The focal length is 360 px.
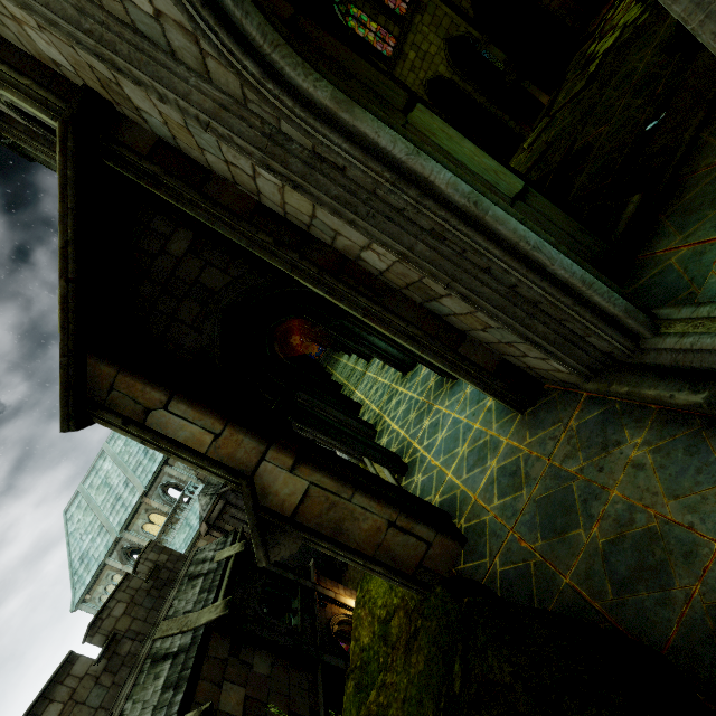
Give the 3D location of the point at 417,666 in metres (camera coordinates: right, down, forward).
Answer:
(0.66, 3.42, 3.97)

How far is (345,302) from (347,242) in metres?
0.93

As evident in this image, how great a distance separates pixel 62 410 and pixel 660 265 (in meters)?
6.99

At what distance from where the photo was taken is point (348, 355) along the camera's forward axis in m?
23.2

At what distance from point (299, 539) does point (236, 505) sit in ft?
92.7

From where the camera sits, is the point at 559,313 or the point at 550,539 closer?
the point at 559,313

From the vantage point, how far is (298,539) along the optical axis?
15.5ft

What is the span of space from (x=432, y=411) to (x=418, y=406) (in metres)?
0.85

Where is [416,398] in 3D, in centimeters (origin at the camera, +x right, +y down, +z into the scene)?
(158, 110, 966)

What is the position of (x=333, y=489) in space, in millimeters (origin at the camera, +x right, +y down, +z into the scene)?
(-323, 1766, 4809)

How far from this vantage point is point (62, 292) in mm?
4016

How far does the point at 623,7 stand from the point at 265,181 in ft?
54.9

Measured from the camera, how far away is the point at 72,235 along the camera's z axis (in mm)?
4000

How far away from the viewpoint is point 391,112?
379 cm

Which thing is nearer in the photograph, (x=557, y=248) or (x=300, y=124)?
(x=300, y=124)

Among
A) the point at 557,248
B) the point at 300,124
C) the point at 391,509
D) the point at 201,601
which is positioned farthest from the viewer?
the point at 201,601

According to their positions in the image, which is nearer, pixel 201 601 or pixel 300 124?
pixel 300 124

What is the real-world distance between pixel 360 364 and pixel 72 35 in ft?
53.1

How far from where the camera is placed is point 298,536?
4727 millimetres

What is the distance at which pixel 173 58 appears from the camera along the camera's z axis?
3.16 metres

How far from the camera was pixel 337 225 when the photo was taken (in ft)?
12.9

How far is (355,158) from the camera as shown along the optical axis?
3.14 m

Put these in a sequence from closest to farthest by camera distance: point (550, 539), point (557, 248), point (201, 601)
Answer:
point (557, 248) < point (550, 539) < point (201, 601)
